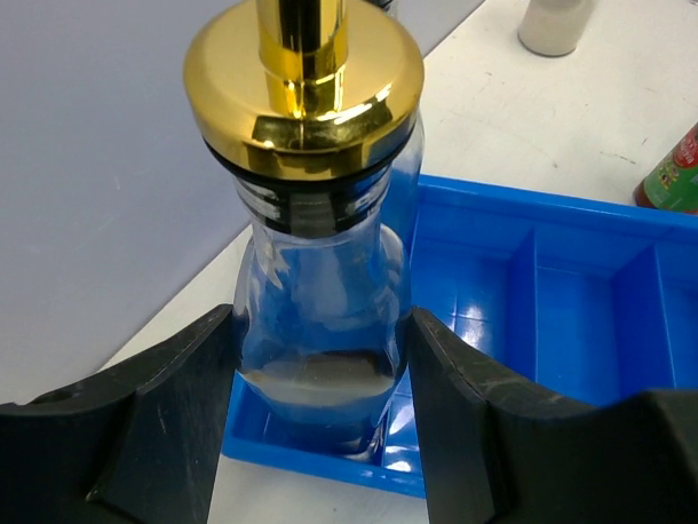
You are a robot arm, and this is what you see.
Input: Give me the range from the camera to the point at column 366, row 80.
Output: 7 centimetres
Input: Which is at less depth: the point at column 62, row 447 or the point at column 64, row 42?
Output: the point at column 62, row 447
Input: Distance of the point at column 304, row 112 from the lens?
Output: 6 centimetres
